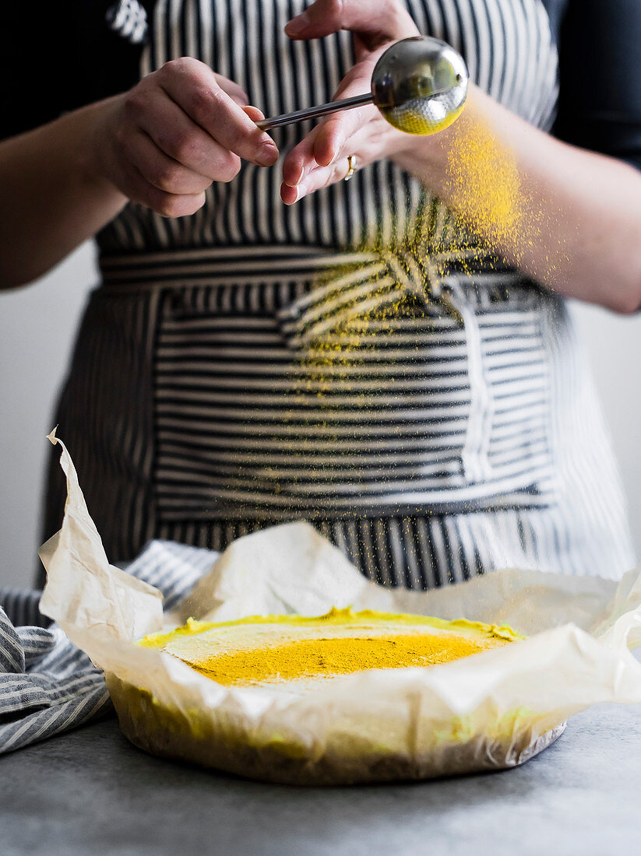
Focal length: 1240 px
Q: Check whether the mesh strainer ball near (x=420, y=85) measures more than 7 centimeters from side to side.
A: no
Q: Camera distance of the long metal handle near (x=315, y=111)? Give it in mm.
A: 652
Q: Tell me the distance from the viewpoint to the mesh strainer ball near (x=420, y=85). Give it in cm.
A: 66.3
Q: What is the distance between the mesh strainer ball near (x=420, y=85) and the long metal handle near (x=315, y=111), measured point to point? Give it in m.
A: 0.060
